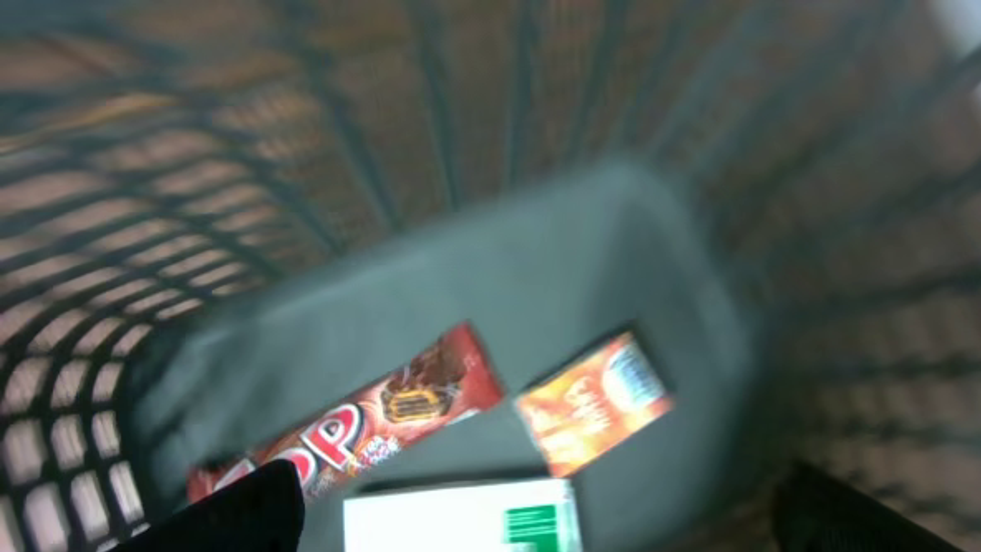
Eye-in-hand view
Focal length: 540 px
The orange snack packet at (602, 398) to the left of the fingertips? No.
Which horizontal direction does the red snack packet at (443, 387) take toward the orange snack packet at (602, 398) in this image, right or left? right
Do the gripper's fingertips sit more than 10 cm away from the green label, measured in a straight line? Yes.
